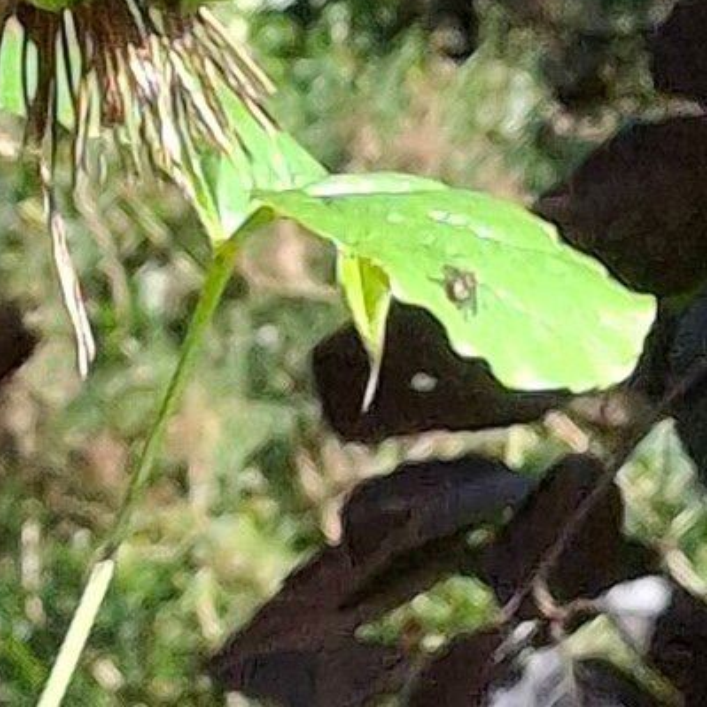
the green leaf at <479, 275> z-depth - 25.4 cm
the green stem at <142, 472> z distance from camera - 27.7 cm
